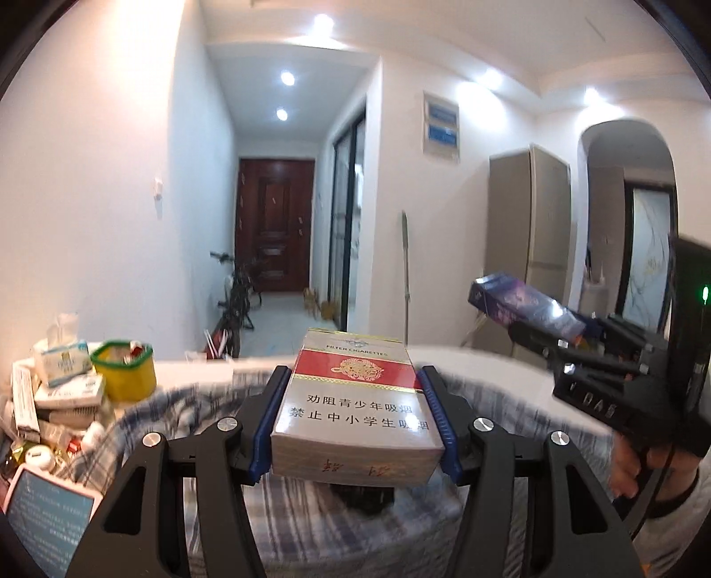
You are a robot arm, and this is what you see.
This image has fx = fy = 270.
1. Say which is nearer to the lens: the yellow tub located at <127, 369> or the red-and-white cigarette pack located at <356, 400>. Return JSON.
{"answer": "red-and-white cigarette pack"}
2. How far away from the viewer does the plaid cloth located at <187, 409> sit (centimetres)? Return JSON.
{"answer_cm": 36.1}
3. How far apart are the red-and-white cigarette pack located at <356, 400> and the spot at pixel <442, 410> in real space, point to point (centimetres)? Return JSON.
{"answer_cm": 3.1}
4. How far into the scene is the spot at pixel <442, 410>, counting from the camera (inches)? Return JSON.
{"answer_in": 3.4}
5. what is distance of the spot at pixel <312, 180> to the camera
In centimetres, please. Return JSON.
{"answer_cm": 398.2}
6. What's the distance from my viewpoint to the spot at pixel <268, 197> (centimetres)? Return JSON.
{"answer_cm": 386.3}
